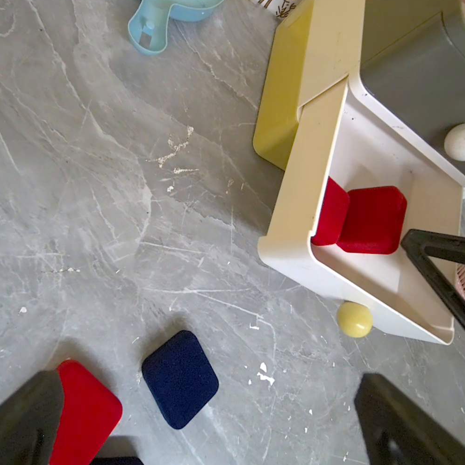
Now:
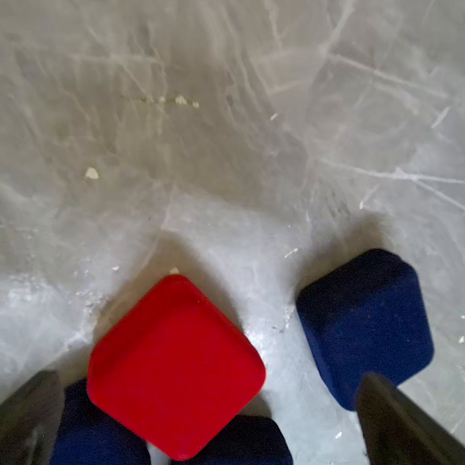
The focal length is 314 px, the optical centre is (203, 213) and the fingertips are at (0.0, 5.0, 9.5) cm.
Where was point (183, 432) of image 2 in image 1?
[75, 459]
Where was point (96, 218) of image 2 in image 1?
[24, 333]
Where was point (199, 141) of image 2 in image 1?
[80, 287]
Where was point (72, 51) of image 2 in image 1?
[18, 254]
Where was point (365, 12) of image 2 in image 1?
[154, 224]
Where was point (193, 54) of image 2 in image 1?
[76, 249]
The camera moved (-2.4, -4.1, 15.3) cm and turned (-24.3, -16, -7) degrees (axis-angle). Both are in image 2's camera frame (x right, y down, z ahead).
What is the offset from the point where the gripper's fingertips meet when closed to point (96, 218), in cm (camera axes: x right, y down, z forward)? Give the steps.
Match in image 1: (24, 333)
Lens distortion: small, but non-square pixels can throw off triangulation
Depth by eye ≈ 12.3 cm
Right of the camera = (x - centre x) × depth / focal length = (96 - 203) × 12.3 / 314 = -4.2 cm
Down from the camera = (y - centre y) × depth / focal length = (218 - 213) × 12.3 / 314 = 0.2 cm
Offset = (right, down, depth) - fingertips = (-4.2, 0.2, 12.3) - (0.0, 5.0, 9.5) = (-4.2, -4.8, 2.8) cm
If I closed now, would that point be between the fingertips? no
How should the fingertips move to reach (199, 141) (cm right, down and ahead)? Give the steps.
Match in image 1: (80, 287)
Lens distortion: small, but non-square pixels can throw off triangulation
Depth by eye ≈ 12.5 cm
Right of the camera ≈ -0.2 cm
Down from the camera ≈ -2.7 cm
Offset = (right, down, depth) - fingertips = (-0.2, -2.7, 12.5) - (0.0, 5.0, 9.5) = (-0.2, -7.7, 3.0) cm
If I closed now, would that point be between the fingertips? no
